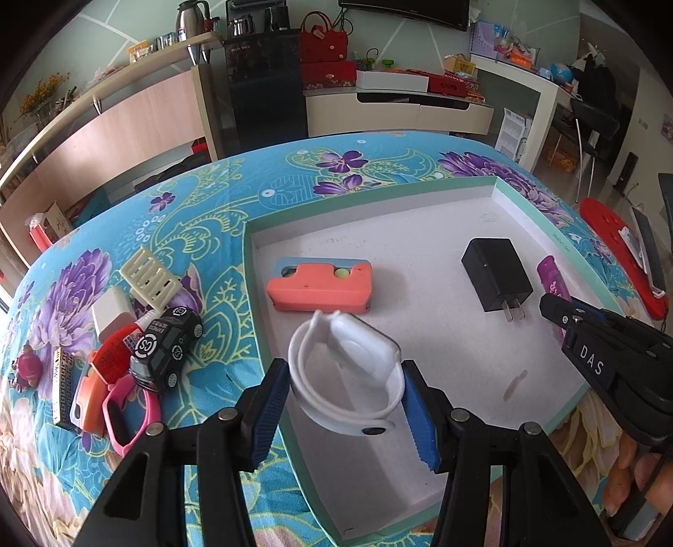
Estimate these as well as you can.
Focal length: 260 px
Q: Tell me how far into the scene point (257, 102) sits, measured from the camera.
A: 86.9cm.
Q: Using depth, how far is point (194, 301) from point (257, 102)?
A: 113.0cm.
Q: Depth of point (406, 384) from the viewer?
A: 9.8cm.
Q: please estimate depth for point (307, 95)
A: 94.8cm.
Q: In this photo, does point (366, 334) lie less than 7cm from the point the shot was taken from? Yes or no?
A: No.
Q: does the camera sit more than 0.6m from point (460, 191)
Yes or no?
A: No.
